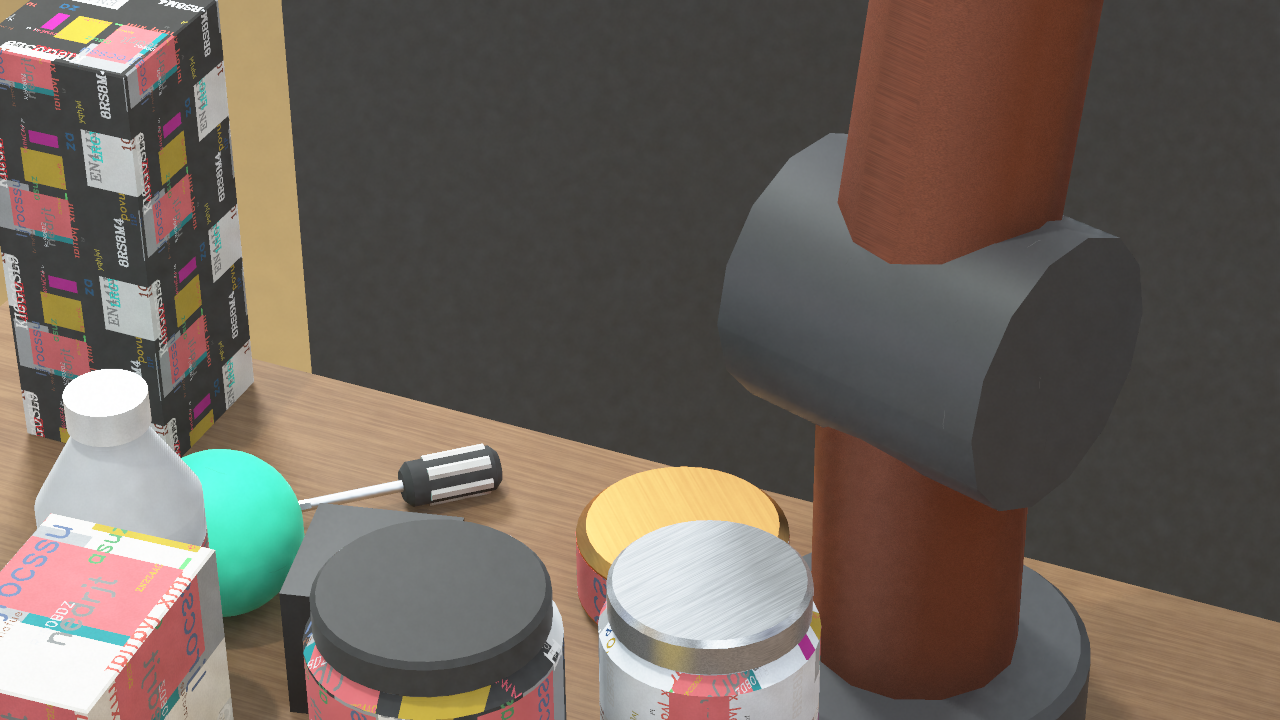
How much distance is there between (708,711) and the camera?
102.9 cm

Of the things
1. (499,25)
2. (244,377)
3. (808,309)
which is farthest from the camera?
(499,25)

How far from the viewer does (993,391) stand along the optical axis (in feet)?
3.339

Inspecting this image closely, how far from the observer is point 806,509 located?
1.284 metres

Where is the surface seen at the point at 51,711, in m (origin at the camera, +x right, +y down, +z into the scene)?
(-0.180, 0.107, 0.937)

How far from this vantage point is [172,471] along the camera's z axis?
1101 millimetres

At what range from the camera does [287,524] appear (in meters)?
1.202

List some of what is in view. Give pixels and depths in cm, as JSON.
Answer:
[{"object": "jar", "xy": [709, 628], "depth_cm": 102.4}]

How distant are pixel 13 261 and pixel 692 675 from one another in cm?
40.6

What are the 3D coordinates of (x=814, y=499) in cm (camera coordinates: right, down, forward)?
(6.4, 5.1, 112.4)

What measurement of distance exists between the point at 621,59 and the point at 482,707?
0.610 meters

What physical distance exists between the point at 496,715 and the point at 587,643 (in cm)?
20.4

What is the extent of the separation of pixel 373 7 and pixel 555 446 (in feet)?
1.216

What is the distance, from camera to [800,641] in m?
1.043

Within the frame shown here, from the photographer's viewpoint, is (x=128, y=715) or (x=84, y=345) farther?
(x=84, y=345)

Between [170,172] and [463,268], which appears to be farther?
[463,268]

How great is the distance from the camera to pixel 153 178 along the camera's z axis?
1.243 meters

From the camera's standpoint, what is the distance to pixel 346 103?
1.644m
